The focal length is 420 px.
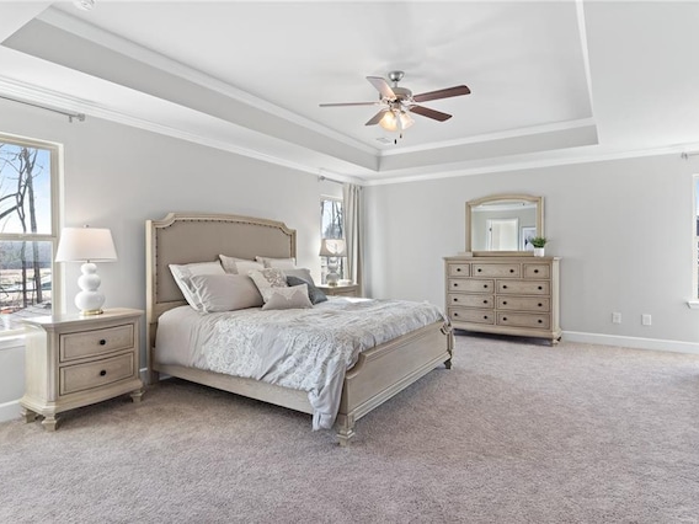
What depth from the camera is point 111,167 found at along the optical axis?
3.69 m

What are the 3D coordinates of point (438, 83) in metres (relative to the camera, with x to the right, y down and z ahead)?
(0.80, -1.62, 3.79)

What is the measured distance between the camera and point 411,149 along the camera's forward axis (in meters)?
6.11

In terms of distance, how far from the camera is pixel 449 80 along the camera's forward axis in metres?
3.75

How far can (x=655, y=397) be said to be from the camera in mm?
3412

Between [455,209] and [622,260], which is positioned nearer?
[622,260]

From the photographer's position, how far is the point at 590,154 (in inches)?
208

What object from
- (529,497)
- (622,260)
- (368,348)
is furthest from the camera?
(622,260)

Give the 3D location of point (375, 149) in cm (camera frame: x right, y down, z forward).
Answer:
(39, -167, 623)

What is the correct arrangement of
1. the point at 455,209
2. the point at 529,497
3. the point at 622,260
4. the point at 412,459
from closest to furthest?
the point at 529,497, the point at 412,459, the point at 622,260, the point at 455,209

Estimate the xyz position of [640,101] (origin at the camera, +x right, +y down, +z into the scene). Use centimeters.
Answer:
(241, -133, 350)

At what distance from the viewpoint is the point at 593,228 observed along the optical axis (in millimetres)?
5437

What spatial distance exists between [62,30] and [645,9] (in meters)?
3.49

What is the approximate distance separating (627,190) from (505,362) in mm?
2731

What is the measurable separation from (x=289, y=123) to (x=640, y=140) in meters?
3.91

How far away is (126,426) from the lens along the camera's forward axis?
2.90 m

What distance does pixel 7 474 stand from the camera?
227cm

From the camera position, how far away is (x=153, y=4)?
2598 mm

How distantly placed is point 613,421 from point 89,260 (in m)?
3.91

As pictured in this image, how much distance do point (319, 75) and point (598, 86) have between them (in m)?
2.20

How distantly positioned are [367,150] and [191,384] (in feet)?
13.0

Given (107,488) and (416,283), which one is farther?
(416,283)

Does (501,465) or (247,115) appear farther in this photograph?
(247,115)
